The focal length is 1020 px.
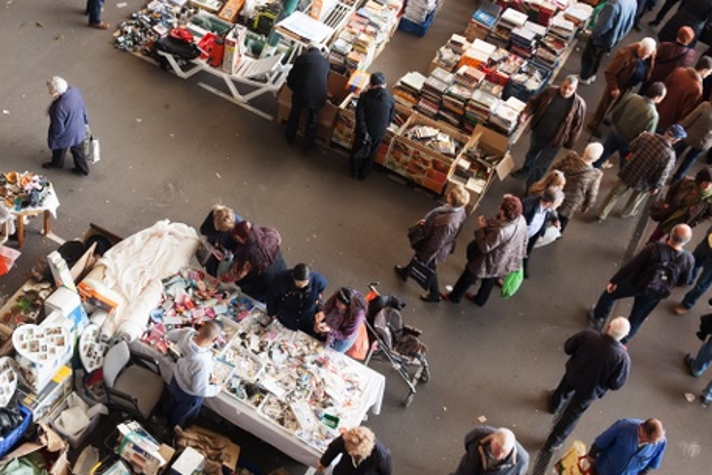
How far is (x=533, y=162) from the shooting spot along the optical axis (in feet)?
42.0

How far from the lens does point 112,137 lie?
1197 cm

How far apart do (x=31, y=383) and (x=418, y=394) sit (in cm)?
395

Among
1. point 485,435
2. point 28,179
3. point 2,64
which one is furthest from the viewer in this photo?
point 2,64

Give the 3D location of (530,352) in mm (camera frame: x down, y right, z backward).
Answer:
(1217, 1807, -11222)

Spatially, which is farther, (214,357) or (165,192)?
(165,192)

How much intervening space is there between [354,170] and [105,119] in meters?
3.12

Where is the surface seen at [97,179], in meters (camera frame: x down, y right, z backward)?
(-0.66, -2.98, -11.44)

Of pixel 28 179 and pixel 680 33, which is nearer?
pixel 28 179

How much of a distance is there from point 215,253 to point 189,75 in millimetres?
4040

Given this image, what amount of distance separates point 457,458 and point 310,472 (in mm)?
1580

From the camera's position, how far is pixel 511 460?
8.65 metres

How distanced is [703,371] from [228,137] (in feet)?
19.5

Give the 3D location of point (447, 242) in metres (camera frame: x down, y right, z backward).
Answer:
(0.04, 0.91, -10.71)

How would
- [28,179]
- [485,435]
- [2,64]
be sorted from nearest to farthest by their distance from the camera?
[485,435] → [28,179] → [2,64]

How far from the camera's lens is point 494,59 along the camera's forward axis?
44.0 feet

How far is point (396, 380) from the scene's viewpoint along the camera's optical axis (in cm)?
1048

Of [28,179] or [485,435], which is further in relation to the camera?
[28,179]

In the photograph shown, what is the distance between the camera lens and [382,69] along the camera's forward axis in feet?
46.6

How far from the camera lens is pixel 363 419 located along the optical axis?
9824mm

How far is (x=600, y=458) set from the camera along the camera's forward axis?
9.49 m

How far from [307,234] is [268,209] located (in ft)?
1.83

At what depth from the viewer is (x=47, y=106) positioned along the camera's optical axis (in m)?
12.0
